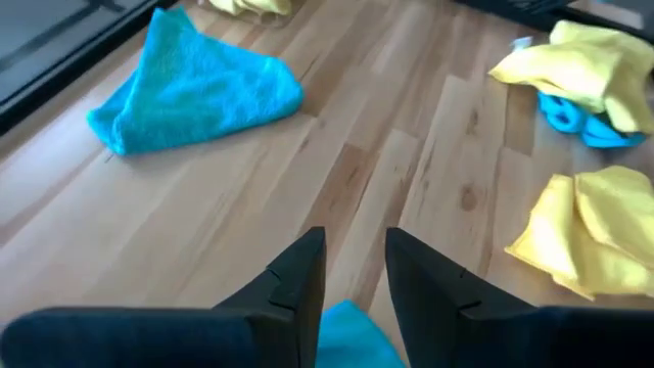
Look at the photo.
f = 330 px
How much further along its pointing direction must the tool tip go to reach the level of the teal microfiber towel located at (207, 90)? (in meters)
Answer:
0.303
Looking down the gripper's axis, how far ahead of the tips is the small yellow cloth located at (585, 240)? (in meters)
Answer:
0.193
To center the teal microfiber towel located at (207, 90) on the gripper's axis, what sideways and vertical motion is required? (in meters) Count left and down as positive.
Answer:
(0.153, -0.030)
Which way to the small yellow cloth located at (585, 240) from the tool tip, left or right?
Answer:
right
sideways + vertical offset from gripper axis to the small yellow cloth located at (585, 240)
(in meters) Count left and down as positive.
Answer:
(-0.244, 0.106)
